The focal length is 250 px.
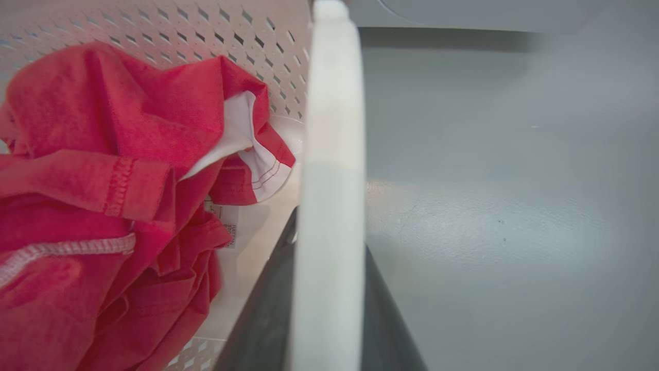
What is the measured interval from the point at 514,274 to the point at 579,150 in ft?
0.33

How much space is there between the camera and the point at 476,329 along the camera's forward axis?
181 millimetres

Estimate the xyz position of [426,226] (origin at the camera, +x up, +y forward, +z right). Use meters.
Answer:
(-0.016, 0.196, 0.075)

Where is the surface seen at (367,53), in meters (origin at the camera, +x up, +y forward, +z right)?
(0.134, 0.221, 0.033)

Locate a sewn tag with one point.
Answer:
(230, 214)

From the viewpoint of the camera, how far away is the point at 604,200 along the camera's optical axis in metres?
0.17

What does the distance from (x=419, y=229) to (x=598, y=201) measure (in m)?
0.12

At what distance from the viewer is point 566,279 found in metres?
0.17

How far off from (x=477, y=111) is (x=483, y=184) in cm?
5.8

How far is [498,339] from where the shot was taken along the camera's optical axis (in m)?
0.18

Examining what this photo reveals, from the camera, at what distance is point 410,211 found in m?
0.20

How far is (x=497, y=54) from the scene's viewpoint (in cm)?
19.5

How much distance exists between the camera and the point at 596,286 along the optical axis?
16.6cm

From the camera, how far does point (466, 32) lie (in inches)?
8.03

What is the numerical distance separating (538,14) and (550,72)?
0.05m
